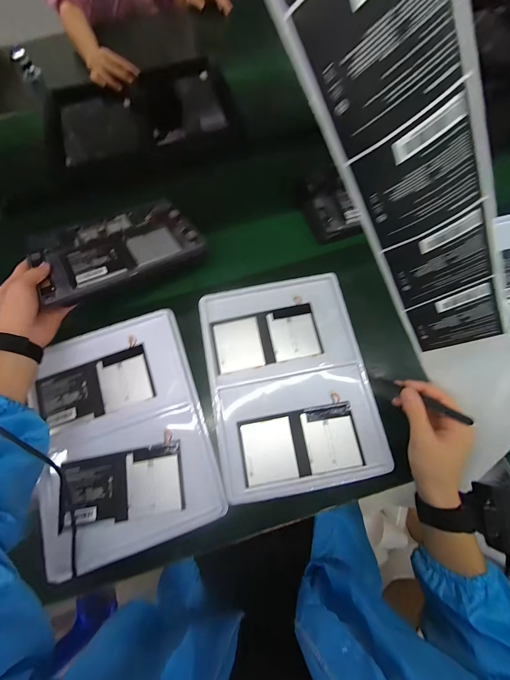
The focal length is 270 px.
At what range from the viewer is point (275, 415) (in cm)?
40.8

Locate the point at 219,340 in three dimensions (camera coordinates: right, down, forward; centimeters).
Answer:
(-5.9, 0.1, 44.2)

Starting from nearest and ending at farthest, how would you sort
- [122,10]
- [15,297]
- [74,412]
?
1. [15,297]
2. [74,412]
3. [122,10]

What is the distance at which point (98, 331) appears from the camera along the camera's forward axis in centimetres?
43.0

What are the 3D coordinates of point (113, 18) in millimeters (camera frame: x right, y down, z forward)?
(-458, -1040, 862)

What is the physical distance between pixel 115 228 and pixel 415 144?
45.8 centimetres

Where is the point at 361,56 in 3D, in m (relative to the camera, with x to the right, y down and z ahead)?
(0.060, -0.158, 0.149)

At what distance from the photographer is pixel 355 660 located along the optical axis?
21.6 centimetres

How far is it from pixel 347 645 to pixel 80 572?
1.083 ft

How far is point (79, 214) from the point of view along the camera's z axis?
597 millimetres

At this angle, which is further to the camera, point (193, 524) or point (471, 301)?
point (193, 524)

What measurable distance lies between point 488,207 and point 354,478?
351mm

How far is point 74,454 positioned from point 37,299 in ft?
0.743

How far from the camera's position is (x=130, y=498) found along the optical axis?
14.63 inches

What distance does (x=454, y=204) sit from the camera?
0.671 feet

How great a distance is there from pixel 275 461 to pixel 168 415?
0.172 meters

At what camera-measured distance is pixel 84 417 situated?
407mm

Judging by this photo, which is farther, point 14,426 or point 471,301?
point 14,426

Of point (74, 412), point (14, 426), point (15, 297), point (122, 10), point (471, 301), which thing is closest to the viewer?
point (471, 301)

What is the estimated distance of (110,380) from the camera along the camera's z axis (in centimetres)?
42.0

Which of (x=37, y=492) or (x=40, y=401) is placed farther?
(x=40, y=401)

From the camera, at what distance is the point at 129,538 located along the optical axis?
0.359m

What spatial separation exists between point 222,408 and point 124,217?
38.1 cm
